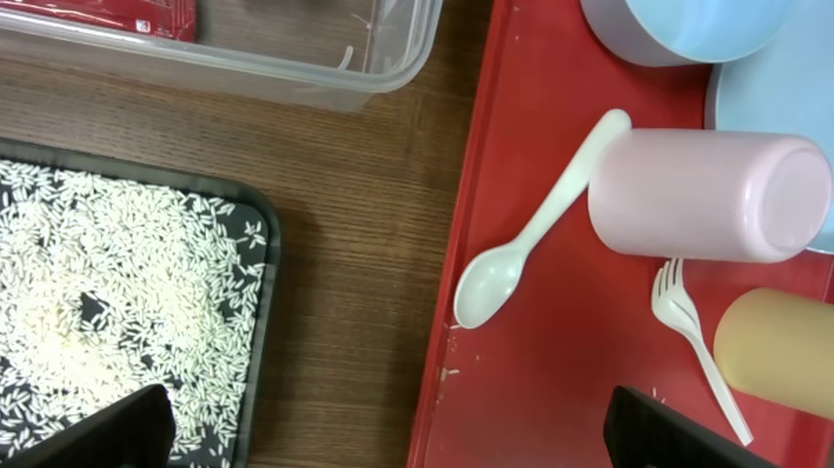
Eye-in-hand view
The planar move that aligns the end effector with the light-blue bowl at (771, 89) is 0.245 metres right and 0.040 metres up.
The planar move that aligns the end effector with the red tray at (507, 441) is 0.073 metres right and 0.159 metres down.
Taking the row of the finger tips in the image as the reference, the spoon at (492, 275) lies above it.
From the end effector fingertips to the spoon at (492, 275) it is 0.178 metres.
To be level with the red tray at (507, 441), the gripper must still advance 0.129 metres.
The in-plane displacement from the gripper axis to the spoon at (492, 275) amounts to 0.058 metres right and 0.056 metres down.
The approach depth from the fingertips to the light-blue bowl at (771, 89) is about 0.233 metres.
